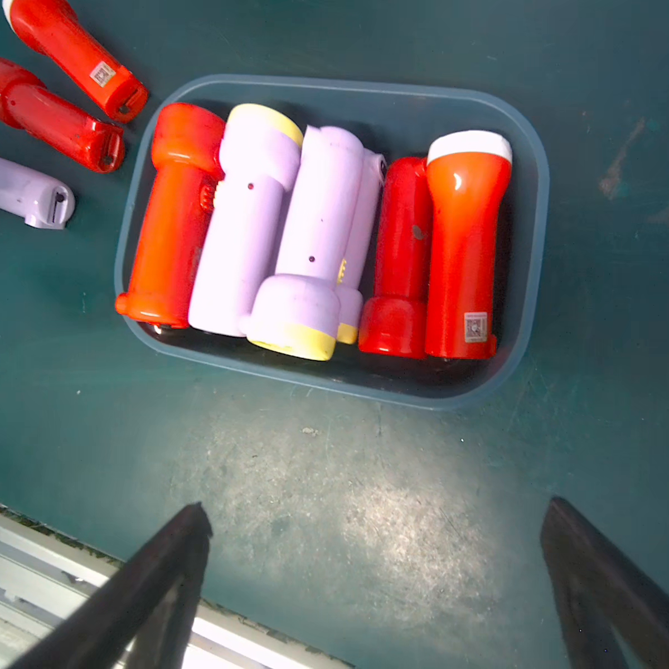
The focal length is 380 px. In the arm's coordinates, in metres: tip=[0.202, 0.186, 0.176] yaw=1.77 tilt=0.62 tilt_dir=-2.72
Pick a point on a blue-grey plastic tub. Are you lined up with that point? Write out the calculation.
Blue-grey plastic tub: at (394, 117)
Where the gripper would land if lowered straight down: (401, 433)
Error right in the picture: about 0.001 m
Error up in the picture: about 0.181 m
Picture right, in the arm's axes = (cos(yaw), sin(yaw)) = (cos(1.77), sin(1.77)) = (-0.198, 0.980)
Picture up, in the arm's axes = (-sin(yaw), cos(yaw)) = (-0.980, -0.198)
Move = error right * picture right + error up * picture up = 0.001 * (-0.198, 0.980) + 0.181 * (-0.980, -0.198) = (-0.178, -0.035) m
New position = tip + move = (0.202, 0.186) + (-0.178, -0.035) = (0.024, 0.151) m
Length of the move = sqrt((-0.178)^2 + (-0.035)^2) = 0.181 m
Lined up (within 0.02 m)? 0.181 >= 0.02, so no
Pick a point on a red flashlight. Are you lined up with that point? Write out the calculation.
Red flashlight: at (8, 91)
Where the gripper would land if lowered straight down: (401, 433)
Error right in the picture: about -0.299 m
Error up in the picture: about 0.237 m
Picture right, in the arm's axes = (cos(yaw), sin(yaw)) = (cos(1.77), sin(1.77)) = (-0.198, 0.980)
Picture up, in the arm's axes = (-sin(yaw), cos(yaw)) = (-0.980, -0.198)
Move = error right * picture right + error up * picture up = -0.299 * (-0.198, 0.980) + 0.237 * (-0.980, -0.198) = (-0.173, -0.340) m
New position = tip + move = (0.202, 0.186) + (-0.173, -0.340) = (0.029, -0.154) m
Length of the move = sqrt((-0.173)^2 + (-0.340)^2) = 0.381 m
Lined up (within 0.02 m)? 0.381 >= 0.02, so no
